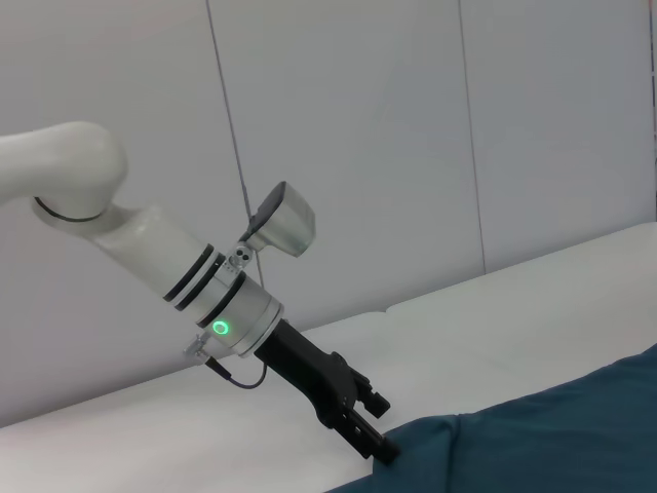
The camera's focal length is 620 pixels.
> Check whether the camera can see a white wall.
yes
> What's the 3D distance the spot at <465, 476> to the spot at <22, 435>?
51.9 cm
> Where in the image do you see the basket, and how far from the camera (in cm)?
basket not found
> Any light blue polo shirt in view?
no
